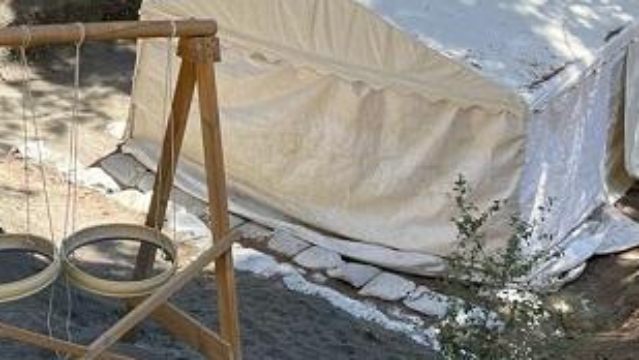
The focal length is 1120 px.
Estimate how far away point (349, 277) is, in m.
7.023
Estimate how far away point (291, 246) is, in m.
7.379
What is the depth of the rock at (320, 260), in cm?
719.1
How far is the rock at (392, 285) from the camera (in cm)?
687.5
